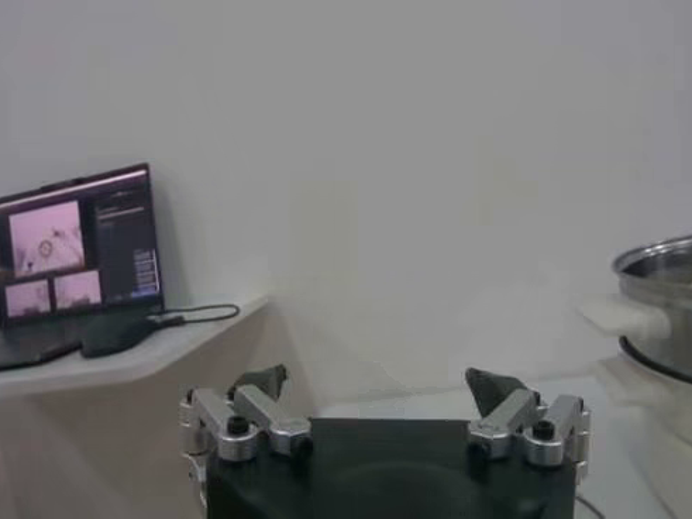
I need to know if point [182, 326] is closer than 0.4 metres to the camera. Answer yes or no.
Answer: no
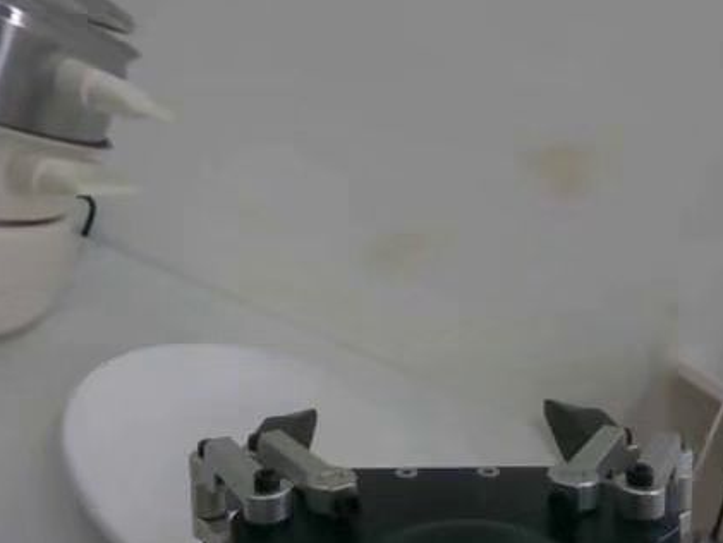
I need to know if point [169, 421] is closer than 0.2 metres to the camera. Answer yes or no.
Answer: no
